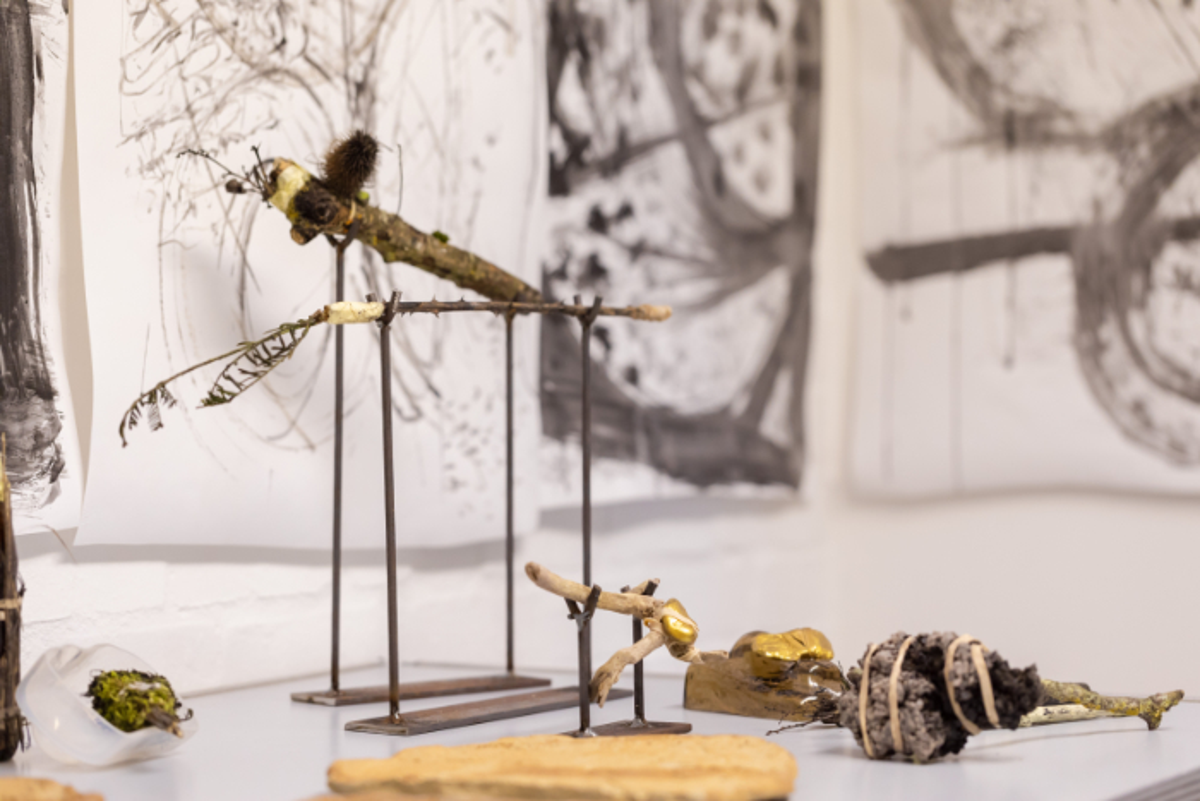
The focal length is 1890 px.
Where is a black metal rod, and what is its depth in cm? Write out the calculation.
Position in the image: (336, 486)
Opposite edges: (333, 688), (340, 246)
Apparent size = √((340 − 333)² + (688 − 246)²) = 442 px
True size ≈ 28.0 cm
Distance = focal length × true size ÷ apparent size = 1890 × 28.0 ÷ 442 = 119.7 cm
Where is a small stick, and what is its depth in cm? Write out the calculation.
Position in the image: (494, 307)
Opposite edges: (316, 314), (669, 311)
Apparent size = √((669 − 316)² + (314 − 311)²) = 353 px
True size ≈ 19.6 cm
Distance = focal length × true size ÷ apparent size = 1890 × 19.6 ÷ 353 = 104.9 cm
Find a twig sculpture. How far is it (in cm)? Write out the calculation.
Position in the image: (294, 337)
Opposite edges: (124, 414), (664, 306)
Apparent size = √((664 − 124)² + (414 − 306)²) = 551 px
True size ≈ 32.8 cm
Distance = focal length × true size ÷ apparent size = 1890 × 32.8 ÷ 551 = 112.5 cm
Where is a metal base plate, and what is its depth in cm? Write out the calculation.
Position in the image: (474, 712)
Opposite edges: (347, 729), (628, 692)
Apparent size = √((628 − 347)² + (729 − 692)²) = 283 px
True size ≈ 16.5 cm
Distance = focal length × true size ÷ apparent size = 1890 × 16.5 ÷ 283 = 110.2 cm
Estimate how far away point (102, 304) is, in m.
1.152
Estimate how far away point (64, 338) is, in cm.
113.2
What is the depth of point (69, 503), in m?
1.133
